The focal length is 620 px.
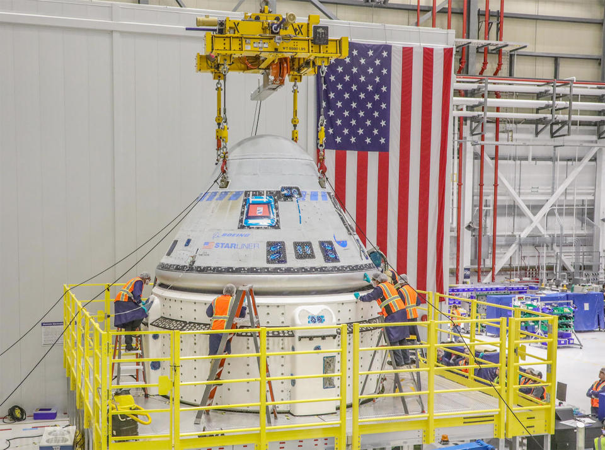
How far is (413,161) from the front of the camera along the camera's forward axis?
14977mm

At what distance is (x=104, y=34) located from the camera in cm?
1310

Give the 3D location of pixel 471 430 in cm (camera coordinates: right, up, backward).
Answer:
(231, -282, -845)

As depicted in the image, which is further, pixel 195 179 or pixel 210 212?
pixel 195 179

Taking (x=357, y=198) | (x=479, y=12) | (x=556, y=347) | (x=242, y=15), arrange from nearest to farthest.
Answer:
(x=556, y=347) → (x=242, y=15) → (x=357, y=198) → (x=479, y=12)

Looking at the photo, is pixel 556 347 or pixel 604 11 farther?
pixel 604 11

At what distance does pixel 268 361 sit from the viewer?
8477 mm

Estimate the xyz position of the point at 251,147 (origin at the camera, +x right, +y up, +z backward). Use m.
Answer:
(-0.84, 1.28, -10.21)

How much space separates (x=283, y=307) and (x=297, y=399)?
1.26 meters

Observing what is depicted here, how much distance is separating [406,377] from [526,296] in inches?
481

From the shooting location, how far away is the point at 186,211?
45.3ft

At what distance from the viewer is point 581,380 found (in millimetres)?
16641

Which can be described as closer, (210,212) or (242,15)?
(210,212)

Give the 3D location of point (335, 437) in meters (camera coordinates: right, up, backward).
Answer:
(0.42, -2.71, -7.86)

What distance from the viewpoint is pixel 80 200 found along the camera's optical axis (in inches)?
515

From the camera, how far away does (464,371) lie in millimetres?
11203

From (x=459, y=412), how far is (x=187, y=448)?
11.9 feet

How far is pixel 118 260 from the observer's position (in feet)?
43.7

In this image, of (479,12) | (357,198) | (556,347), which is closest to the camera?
(556,347)

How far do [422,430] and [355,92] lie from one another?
28.6 ft

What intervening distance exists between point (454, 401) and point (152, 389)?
4.59 m

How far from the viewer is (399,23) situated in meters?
24.6

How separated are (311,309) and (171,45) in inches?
304
